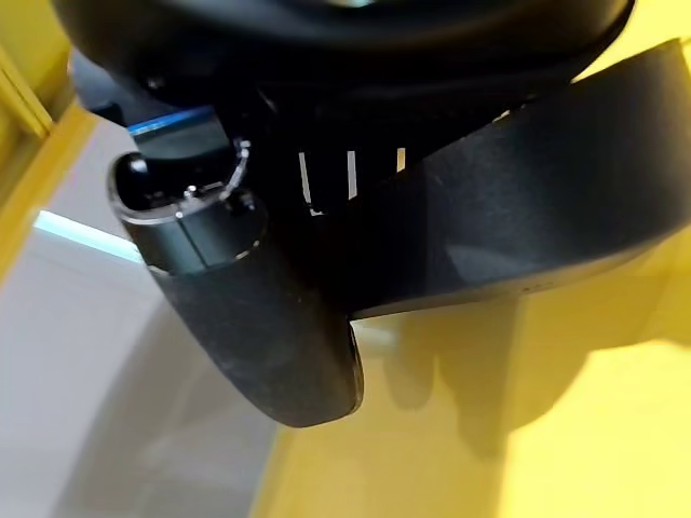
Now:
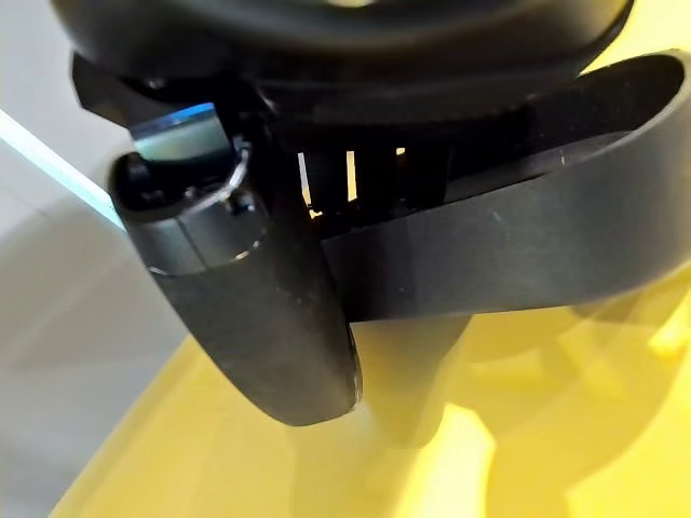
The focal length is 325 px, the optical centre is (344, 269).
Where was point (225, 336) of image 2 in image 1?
on the gripper
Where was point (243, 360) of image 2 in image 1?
on the gripper
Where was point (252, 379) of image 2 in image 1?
on the gripper
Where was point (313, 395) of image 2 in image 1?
on the gripper
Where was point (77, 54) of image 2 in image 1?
on the gripper
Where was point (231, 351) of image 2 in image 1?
on the gripper
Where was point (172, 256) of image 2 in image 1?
on the gripper
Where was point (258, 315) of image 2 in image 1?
on the gripper
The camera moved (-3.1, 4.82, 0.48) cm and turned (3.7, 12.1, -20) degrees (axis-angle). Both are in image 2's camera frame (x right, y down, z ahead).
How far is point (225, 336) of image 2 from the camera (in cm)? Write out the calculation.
Match in image 1: it moves with the camera, so can't triangulate
Depth by eye: about 6.8 cm
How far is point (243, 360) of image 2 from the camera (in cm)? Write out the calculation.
Match in image 1: it moves with the camera, so can't triangulate
Depth by eye: about 7.2 cm
